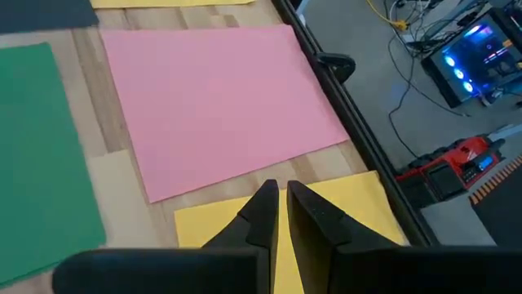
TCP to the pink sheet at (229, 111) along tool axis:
26 cm
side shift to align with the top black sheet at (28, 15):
Left by 28 cm
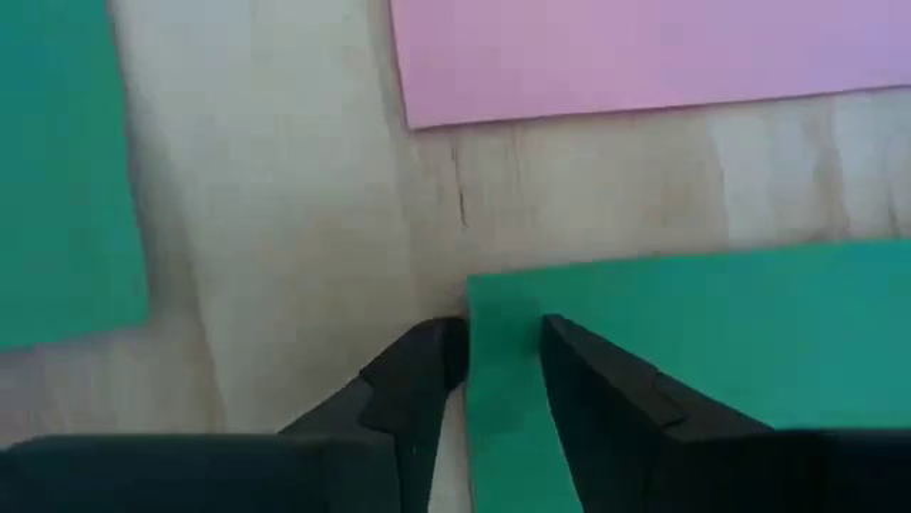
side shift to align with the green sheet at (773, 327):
Right by 7 cm
